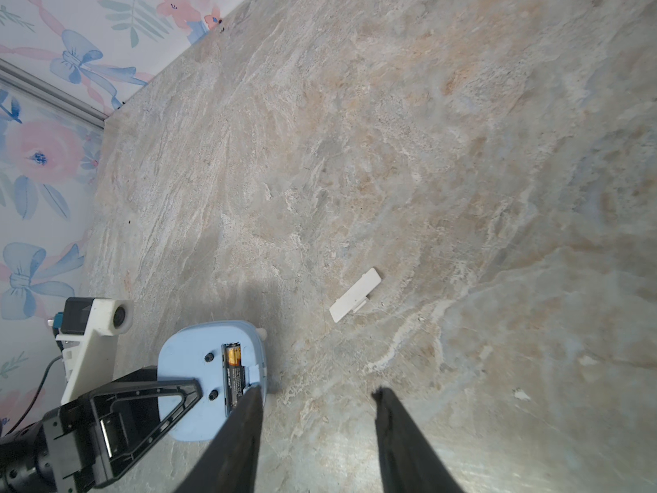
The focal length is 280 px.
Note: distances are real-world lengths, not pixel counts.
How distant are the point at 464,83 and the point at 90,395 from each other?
394 mm

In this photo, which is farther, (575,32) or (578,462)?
(575,32)

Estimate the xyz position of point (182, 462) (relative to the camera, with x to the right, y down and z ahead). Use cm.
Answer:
(-17.5, 24.1, 32.5)

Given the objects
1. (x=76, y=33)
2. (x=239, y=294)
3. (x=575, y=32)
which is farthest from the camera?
(x=76, y=33)

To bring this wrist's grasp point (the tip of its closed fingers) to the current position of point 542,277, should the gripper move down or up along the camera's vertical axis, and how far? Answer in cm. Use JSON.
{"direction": "up", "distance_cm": 3.1}

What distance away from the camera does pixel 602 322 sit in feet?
0.576

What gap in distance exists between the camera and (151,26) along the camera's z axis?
500 mm

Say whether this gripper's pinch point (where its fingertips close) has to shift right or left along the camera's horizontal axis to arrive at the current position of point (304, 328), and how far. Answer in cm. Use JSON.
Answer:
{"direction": "left", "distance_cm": 2.3}

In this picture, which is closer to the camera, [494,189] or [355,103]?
[494,189]

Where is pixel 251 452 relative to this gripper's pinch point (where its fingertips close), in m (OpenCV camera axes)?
(-0.022, 0.007, -0.013)

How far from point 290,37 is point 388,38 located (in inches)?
6.00

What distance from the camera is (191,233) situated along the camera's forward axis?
403 mm

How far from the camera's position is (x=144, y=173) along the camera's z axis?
0.510m

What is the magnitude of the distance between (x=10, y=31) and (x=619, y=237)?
0.916m

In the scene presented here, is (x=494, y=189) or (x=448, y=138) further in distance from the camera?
(x=448, y=138)

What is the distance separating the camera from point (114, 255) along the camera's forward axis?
0.508m

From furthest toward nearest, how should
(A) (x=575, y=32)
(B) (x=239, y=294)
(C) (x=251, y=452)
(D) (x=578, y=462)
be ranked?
(B) (x=239, y=294) → (A) (x=575, y=32) → (D) (x=578, y=462) → (C) (x=251, y=452)

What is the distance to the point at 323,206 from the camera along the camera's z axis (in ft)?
0.972

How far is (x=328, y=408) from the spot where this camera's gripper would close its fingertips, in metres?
0.177

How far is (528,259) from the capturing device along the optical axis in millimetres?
200

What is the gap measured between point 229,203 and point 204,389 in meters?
0.220

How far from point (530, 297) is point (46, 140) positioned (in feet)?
3.020

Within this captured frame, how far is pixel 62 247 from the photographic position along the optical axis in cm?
60.2

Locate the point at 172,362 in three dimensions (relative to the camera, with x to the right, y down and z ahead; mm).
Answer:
(-137, 95, 240)

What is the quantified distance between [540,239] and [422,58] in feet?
0.630

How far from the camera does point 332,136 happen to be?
0.308 meters

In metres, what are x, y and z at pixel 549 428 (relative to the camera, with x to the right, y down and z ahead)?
(0.140, 0.108, 0.178)
